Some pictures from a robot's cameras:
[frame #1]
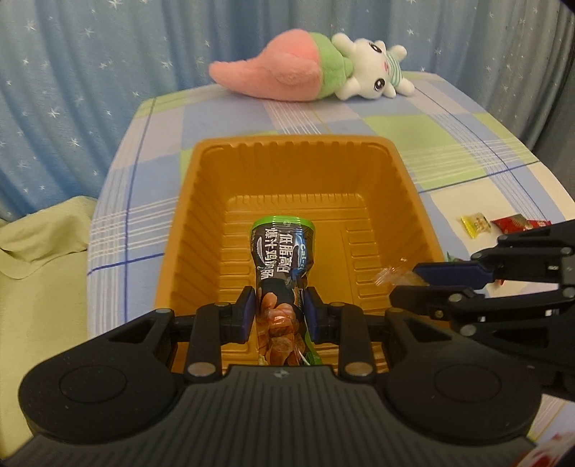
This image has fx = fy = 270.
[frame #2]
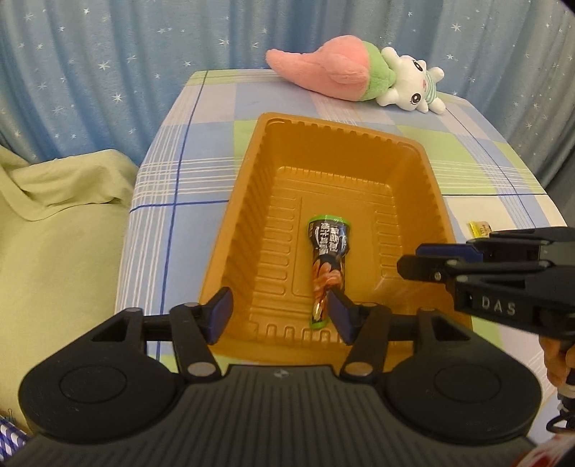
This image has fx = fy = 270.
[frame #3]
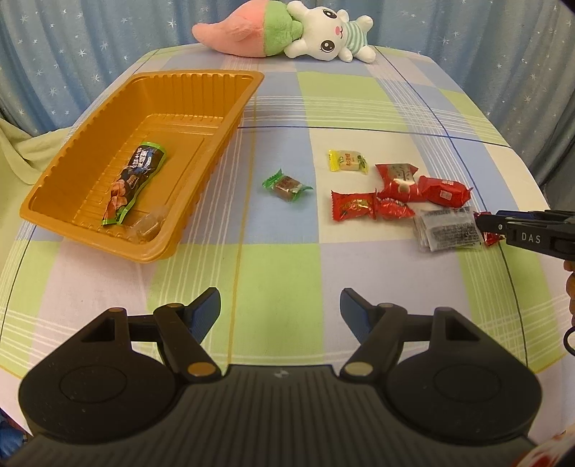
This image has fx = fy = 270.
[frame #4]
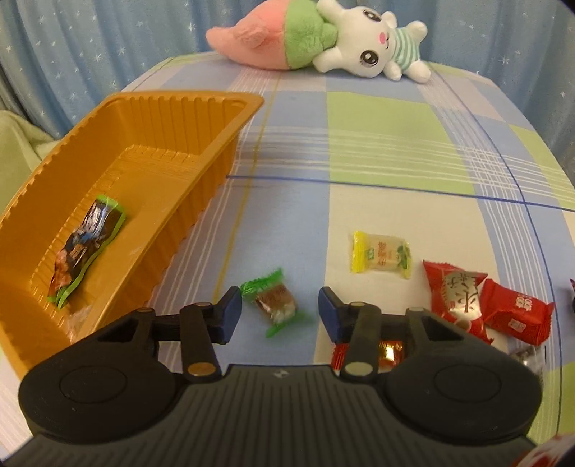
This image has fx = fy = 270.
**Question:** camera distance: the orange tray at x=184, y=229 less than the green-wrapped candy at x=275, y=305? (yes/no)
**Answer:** no

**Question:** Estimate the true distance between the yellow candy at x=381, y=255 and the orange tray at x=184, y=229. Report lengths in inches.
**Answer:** 5.7 inches

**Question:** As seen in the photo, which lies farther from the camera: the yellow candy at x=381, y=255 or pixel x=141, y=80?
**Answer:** pixel x=141, y=80

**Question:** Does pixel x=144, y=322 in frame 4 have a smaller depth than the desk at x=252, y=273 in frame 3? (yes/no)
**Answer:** yes

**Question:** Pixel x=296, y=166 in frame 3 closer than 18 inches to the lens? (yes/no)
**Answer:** yes

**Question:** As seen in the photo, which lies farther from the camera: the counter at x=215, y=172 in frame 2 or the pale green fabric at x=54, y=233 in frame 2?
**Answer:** the pale green fabric

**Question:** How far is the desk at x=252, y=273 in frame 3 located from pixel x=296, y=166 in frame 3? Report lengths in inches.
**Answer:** 5.3 inches

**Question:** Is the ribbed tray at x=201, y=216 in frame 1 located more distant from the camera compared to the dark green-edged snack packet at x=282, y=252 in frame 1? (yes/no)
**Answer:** yes

